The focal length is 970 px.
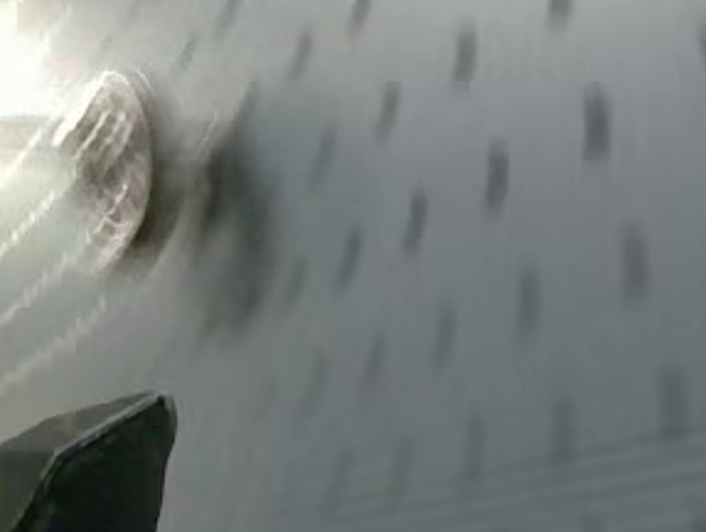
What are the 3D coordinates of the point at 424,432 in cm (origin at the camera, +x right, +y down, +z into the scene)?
(1.5, 3.6, 20.7)

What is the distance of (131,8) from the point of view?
0.916 feet

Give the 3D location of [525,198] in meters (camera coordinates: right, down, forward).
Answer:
(0.032, -0.013, 0.183)

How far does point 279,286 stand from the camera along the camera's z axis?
24.1 centimetres

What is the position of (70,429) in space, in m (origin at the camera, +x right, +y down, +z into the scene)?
(-0.025, 0.015, 0.086)

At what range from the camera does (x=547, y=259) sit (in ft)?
0.59

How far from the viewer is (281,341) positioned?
0.24 m

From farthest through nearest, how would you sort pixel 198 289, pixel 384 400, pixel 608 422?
pixel 198 289 → pixel 384 400 → pixel 608 422

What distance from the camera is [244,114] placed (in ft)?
0.81

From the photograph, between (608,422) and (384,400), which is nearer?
(608,422)

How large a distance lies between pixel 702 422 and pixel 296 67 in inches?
4.96

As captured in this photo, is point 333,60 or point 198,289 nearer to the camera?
point 333,60

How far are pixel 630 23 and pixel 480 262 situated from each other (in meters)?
0.05

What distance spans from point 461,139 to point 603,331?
49 millimetres

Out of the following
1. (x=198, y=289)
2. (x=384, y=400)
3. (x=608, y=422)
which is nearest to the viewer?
(x=608, y=422)

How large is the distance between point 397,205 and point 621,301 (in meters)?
0.06

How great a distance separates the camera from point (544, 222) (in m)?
0.18

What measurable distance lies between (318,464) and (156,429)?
0.464 feet

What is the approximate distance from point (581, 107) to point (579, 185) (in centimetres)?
1.4

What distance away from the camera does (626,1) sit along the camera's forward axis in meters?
0.16

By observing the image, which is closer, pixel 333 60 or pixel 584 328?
pixel 584 328

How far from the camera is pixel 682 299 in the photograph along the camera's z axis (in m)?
0.16

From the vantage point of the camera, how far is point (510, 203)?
7.31 inches
